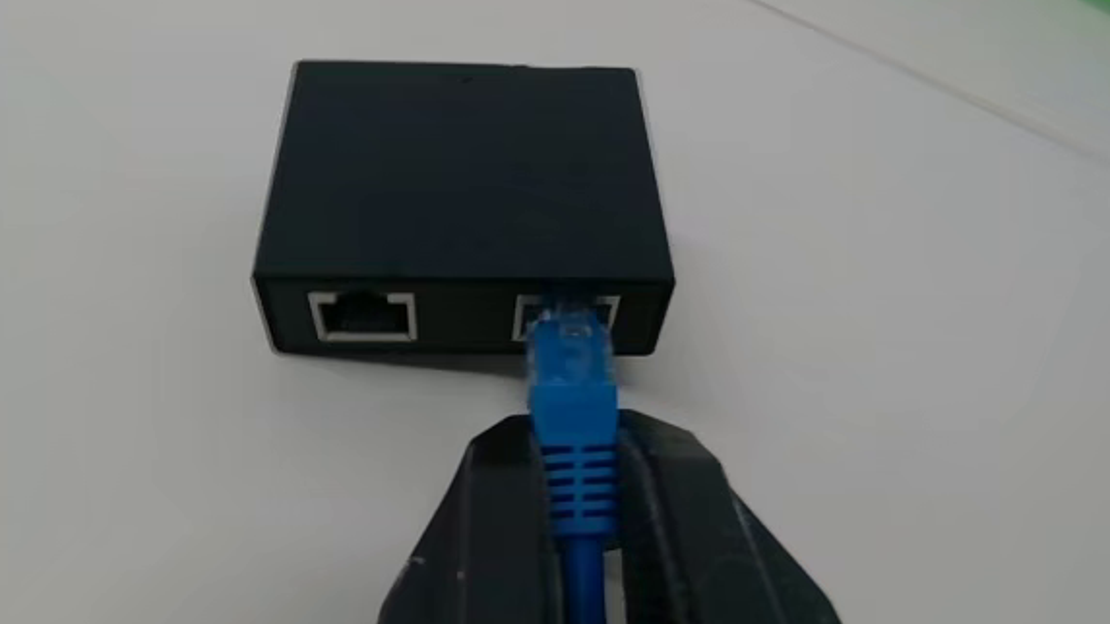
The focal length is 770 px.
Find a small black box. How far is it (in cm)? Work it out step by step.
Position in the image: (450, 196)
Opposite edges: (268, 206), (659, 209)
Span in pixels = √((659 − 268)² + (209 − 206)²) = 391 px
True span ≈ 5.3 cm
Depth = focal length × true span ÷ span in pixels = 770 × 5.3 ÷ 391 = 10.4 cm
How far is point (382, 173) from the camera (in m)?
0.105
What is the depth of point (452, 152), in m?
0.108
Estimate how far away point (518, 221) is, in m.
0.101
